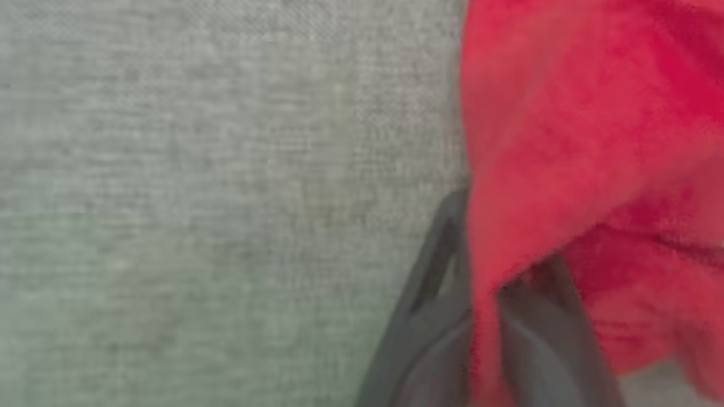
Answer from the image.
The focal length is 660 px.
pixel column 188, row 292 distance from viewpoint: 4.1 inches
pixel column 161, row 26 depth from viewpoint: 4.2 inches
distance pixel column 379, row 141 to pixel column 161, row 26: 1.5 inches
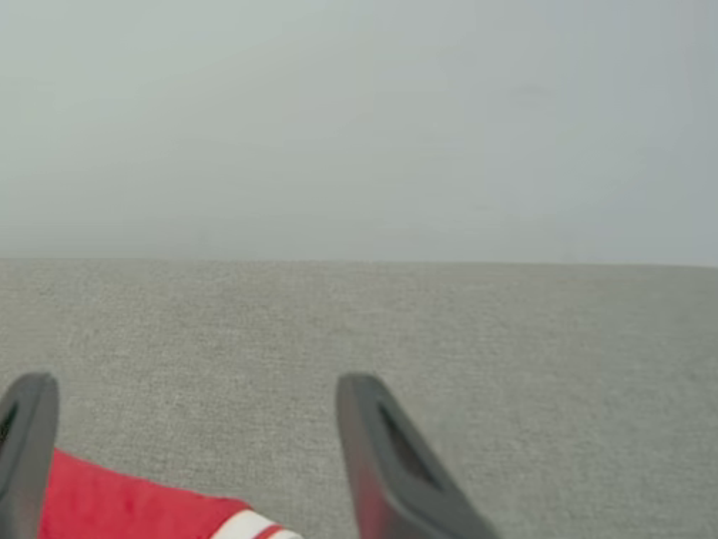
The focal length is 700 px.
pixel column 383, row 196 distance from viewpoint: 25.5 inches
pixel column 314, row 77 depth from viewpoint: 23.6 inches
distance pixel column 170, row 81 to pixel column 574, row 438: 17.0 inches
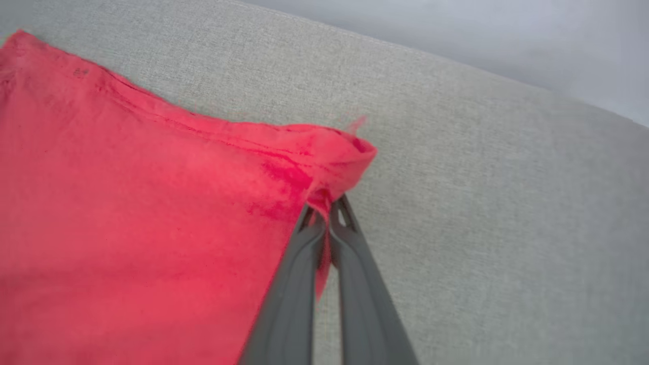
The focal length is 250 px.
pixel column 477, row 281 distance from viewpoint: 7.6 inches
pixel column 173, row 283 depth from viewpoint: 6.7 inches
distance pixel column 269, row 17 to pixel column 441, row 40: 8.7 inches
